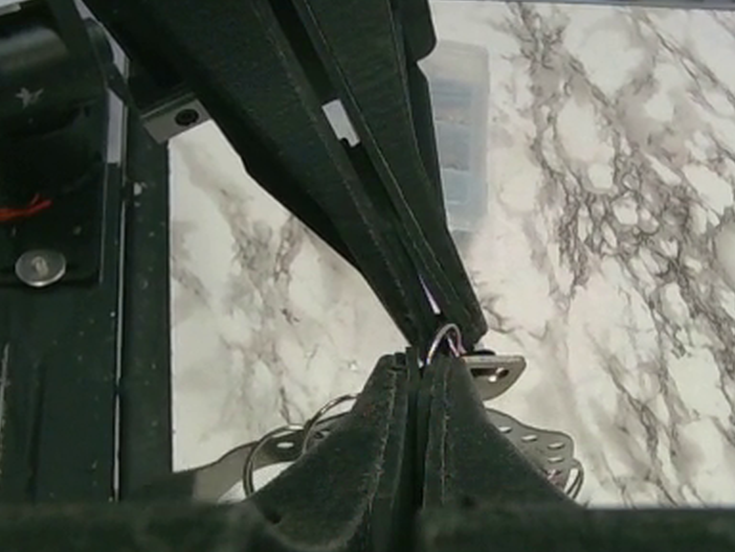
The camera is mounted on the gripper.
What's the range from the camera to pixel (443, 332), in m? That's 0.157 meters.
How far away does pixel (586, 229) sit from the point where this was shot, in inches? It's about 23.2 inches away.
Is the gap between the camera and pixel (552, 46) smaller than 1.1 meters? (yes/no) Yes.
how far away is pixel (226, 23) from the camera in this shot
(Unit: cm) Depth: 13.5 centimeters.
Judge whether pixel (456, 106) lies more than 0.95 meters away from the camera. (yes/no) No.
